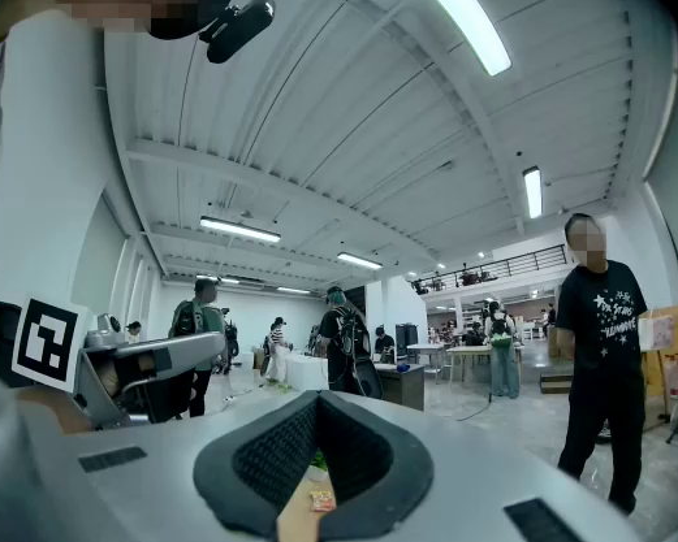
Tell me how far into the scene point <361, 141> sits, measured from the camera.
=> Looking through the camera, point <361, 141> is about 1.766 m away.
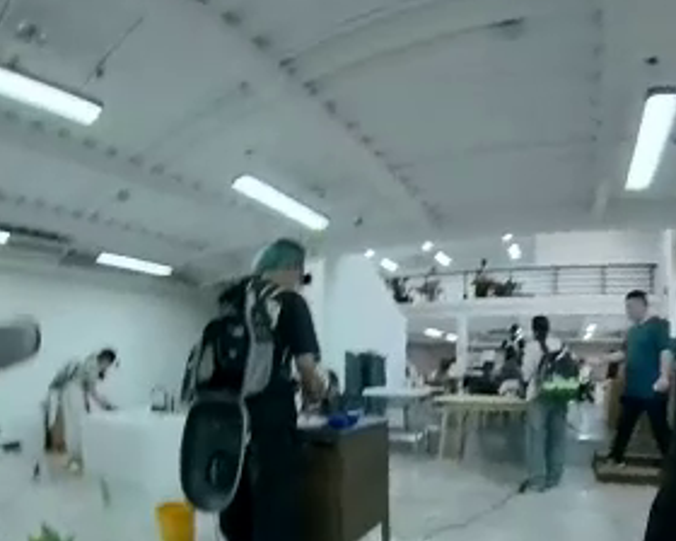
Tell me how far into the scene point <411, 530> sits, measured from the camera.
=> Looking through the camera, point <411, 530> is about 1.795 m away.
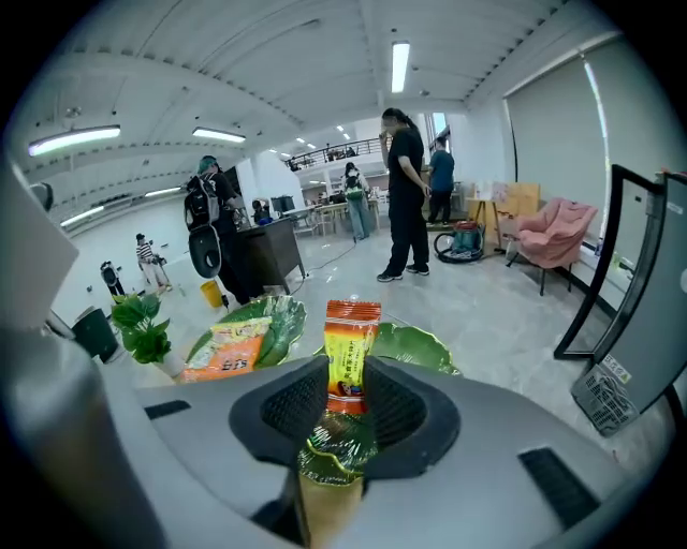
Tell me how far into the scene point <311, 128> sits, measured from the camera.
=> Looking through the camera, point <311, 128> is about 2.935 m away.
